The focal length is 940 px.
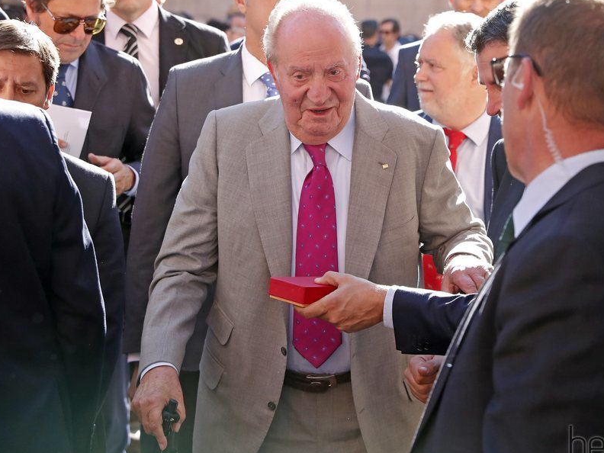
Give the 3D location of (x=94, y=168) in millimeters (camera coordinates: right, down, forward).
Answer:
(-759, -211, 3453)

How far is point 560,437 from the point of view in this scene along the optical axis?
1711 mm

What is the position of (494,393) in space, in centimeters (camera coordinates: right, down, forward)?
(39, 34, 188)

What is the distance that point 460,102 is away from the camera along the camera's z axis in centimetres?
442

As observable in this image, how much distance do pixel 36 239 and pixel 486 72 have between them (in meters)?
1.64

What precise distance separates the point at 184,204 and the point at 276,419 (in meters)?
0.78

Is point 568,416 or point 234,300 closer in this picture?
point 568,416

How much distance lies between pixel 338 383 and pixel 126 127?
2.08 meters

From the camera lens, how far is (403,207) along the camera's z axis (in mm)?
3124

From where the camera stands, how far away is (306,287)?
2.66m

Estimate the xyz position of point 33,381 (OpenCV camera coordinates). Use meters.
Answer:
(-0.72, 0.42, 2.53)

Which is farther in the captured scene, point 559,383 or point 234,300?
point 234,300

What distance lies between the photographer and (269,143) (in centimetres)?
315

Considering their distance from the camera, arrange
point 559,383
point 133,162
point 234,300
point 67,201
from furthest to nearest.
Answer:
point 133,162, point 234,300, point 67,201, point 559,383

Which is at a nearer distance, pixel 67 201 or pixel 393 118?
pixel 67 201

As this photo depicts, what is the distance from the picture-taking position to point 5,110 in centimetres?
247

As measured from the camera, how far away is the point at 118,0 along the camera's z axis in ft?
17.9

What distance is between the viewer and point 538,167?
191cm

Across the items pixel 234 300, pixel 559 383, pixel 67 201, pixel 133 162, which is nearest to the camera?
pixel 559 383

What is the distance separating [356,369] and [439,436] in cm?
105

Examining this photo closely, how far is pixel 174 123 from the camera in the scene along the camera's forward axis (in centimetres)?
396

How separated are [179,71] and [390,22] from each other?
42.5ft

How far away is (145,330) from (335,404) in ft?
2.18
